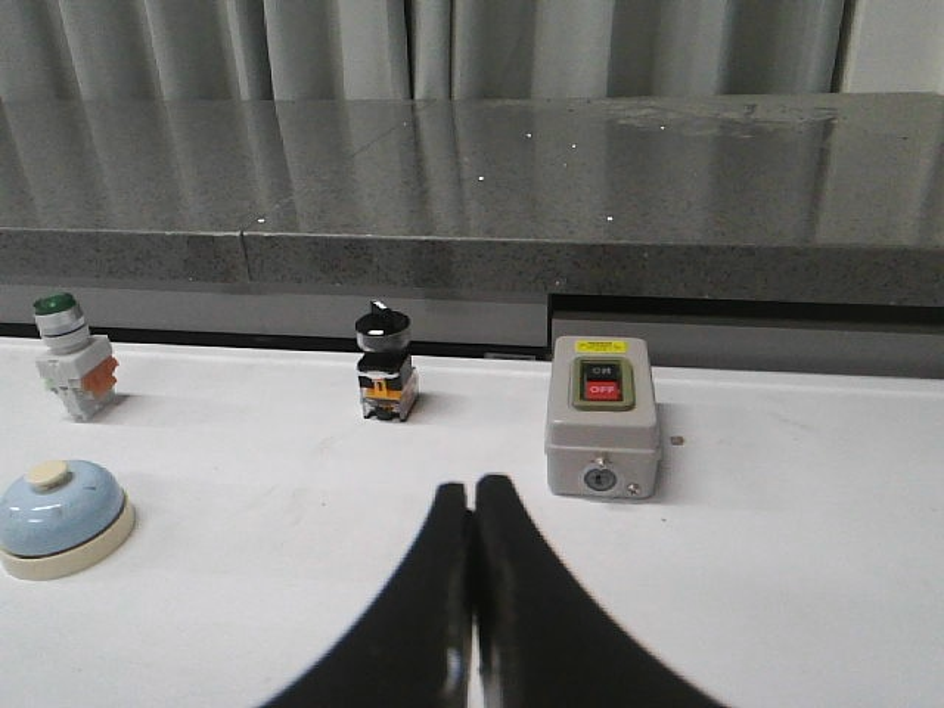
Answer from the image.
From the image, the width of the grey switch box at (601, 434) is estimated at 2 inches.
